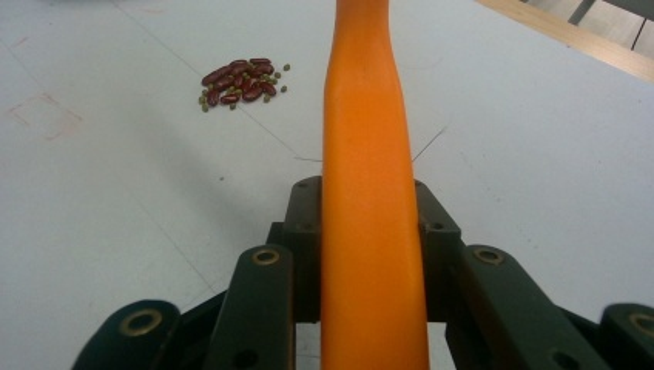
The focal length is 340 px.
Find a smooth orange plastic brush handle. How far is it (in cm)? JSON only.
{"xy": [374, 319], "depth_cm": 6.9}
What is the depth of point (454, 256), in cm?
7.6
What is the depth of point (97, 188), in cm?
19.6
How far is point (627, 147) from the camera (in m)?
0.26
